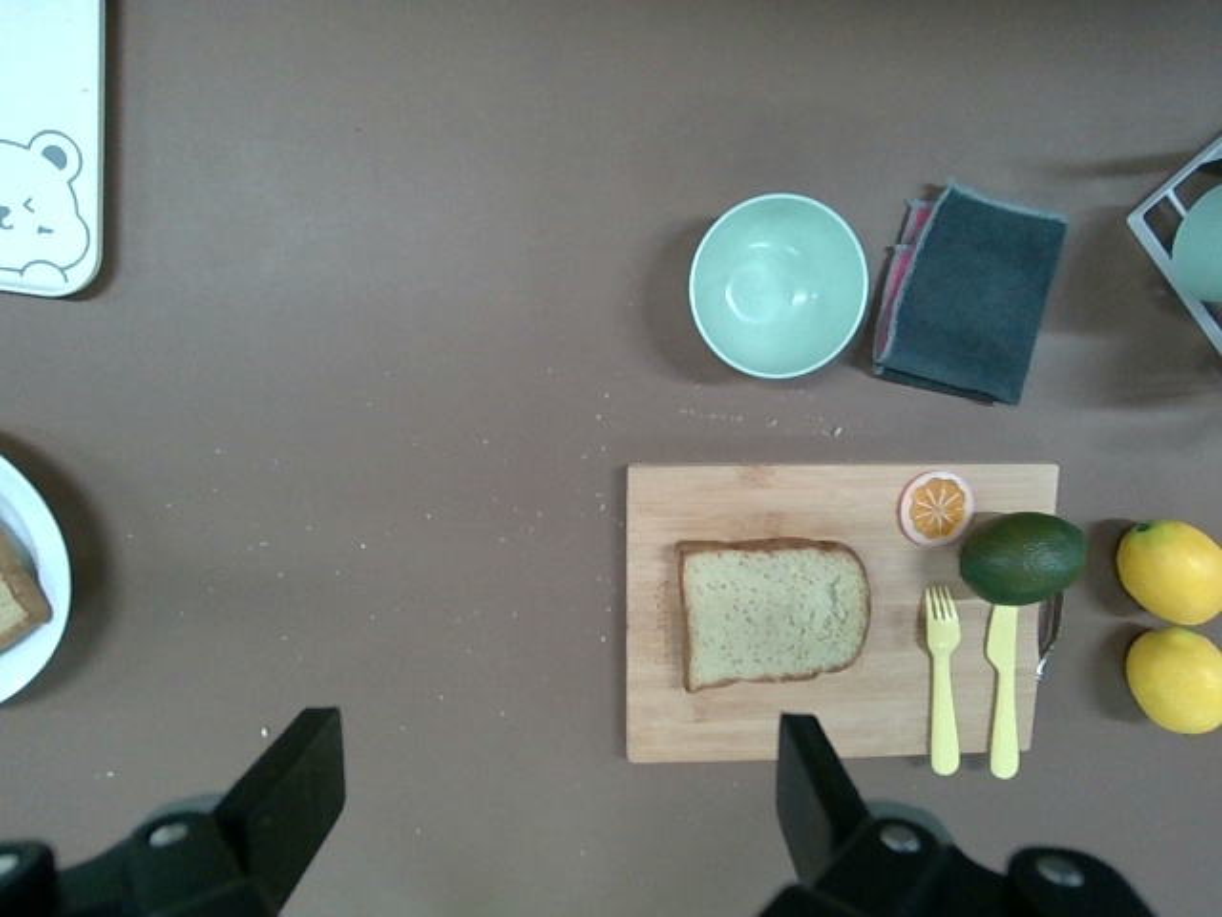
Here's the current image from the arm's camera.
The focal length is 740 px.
From this photo, how wide is the slice seen at <774, 606> (centimeters)? Just the number. 14.0
Q: distance between the slice seen at <774, 606> and the yellow fork seen at <940, 606> (centimeters)? Just the number. 13.2
Give the depth of the slice seen at <774, 606> relative to the camera. I need it in centimeters. Just the number. 54.7
